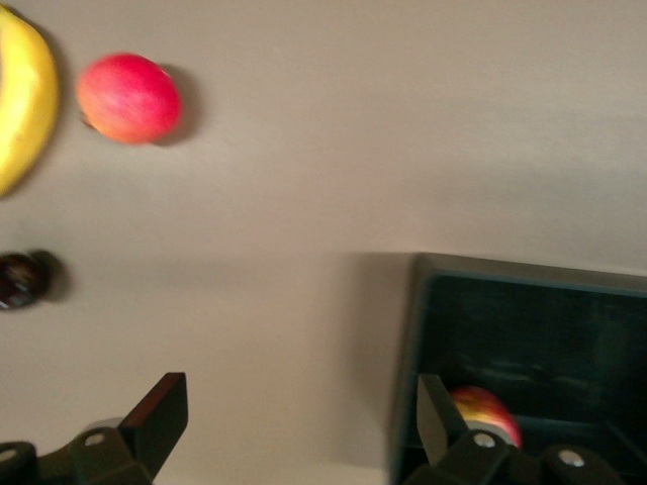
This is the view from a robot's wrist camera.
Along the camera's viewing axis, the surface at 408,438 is 0.433 meters out.
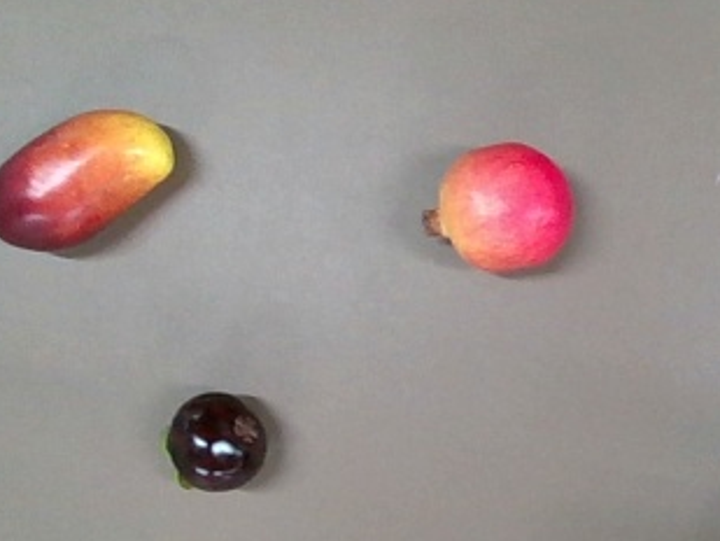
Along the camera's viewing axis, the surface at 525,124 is 0.571 meters out.
